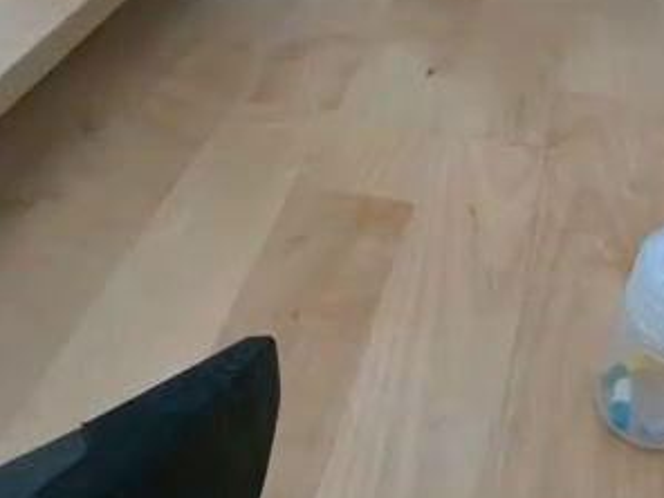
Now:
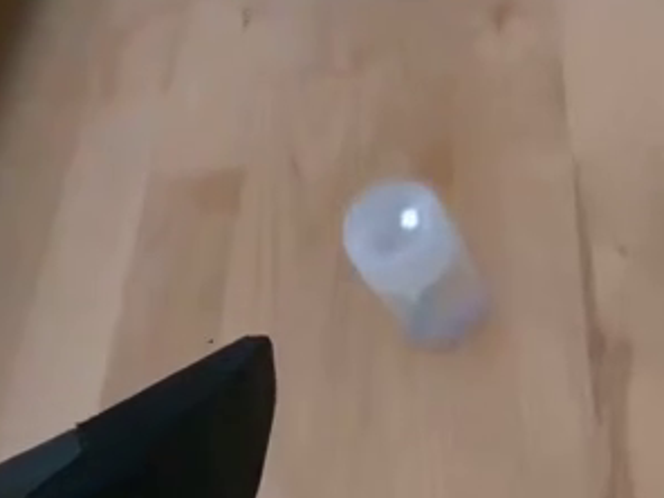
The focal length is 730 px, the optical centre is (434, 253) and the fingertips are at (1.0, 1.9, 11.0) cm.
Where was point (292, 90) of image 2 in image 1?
[477, 147]
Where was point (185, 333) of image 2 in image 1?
[316, 349]
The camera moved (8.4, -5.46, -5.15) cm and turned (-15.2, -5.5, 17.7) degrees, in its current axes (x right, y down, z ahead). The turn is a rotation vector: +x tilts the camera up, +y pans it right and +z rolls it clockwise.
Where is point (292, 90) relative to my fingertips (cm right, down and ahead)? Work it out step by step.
Match in image 1: (477, 147)
Lens distortion: small
Without the rotation = (477, 147) rotated by (15.2, 5.5, -17.7) degrees = (484, -83)
Disparity in x = 484 - 292 = 192 px
Pixels from centre = 484 - 434 = 50 px
Depth = (focal length * move right - pixels from centre * move ahead) / disparity = (730 * 8.4 - 50 * (-5.15)) / 192 = (6132 - (-257.5)) / 192 = 6389.5 / 192 = 33.3 cm
Right of the camera = (x - centre x) * depth / focal length = (292 - 434) * 33.3 / 730 = -6.5 cm
Down from the camera = (y - centre y) * depth / focal length = (90 - 253) * 33.3 / 730 = -7.4 cm
Offset = (right, down, depth) - fingertips = (-6.5, -7.4, 33.3) - (1.0, 1.9, 11.0) = (-7.5, -9.3, 22.3) cm
If I closed now, would that point be between the fingertips? no
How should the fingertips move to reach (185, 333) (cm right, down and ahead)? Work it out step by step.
Match in image 1: (316, 349)
Lens distortion: small
Without the rotation = (316, 349) rotated by (15.2, 5.5, -17.7) degrees = (391, 177)
Disparity in x = 391 - 185 = 206 px
Pixels from centre = 391 - 434 = -43 px
Depth = (focal length * move right - pixels from centre * move ahead) / disparity = (730 * 8.4 - (-43) * (-5.15)) / 206 = (6132 - 221.45) / 206 = 5910.55 / 206 = 28.7 cm
Right of the camera = (x - centre x) * depth / focal length = (185 - 434) * 28.7 / 730 = -9.8 cm
Down from the camera = (y - centre y) * depth / focal length = (333 - 253) * 28.7 / 730 = 3.1 cm
Offset = (right, down, depth) - fingertips = (-9.8, 3.1, 28.7) - (1.0, 1.9, 11.0) = (-10.8, 1.2, 17.7) cm
If I closed now, would that point be between the fingertips? no
